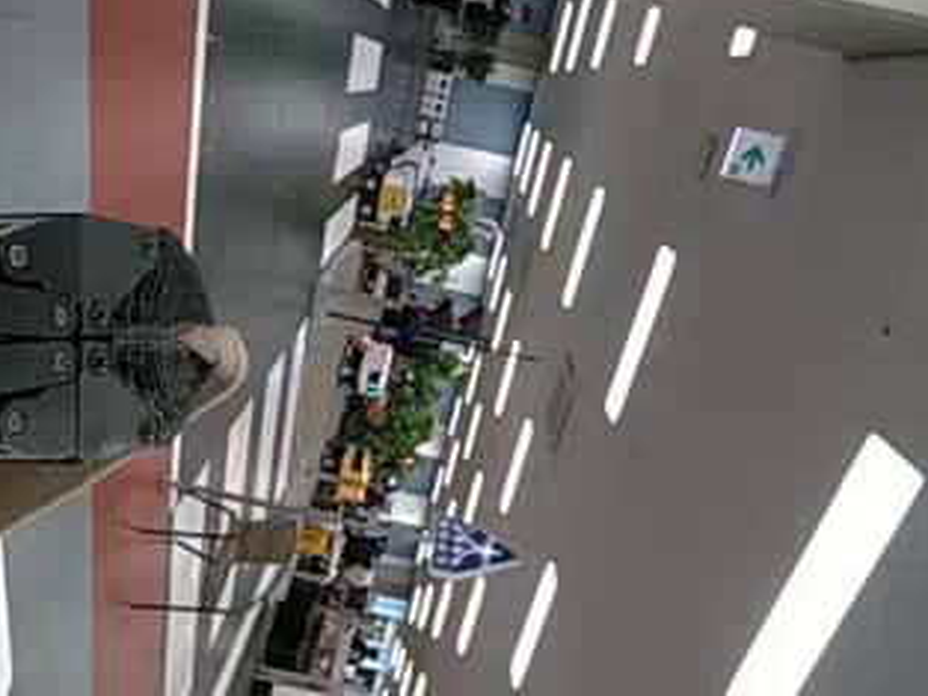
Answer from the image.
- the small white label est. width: 0.24 meters
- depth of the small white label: 2.87 meters
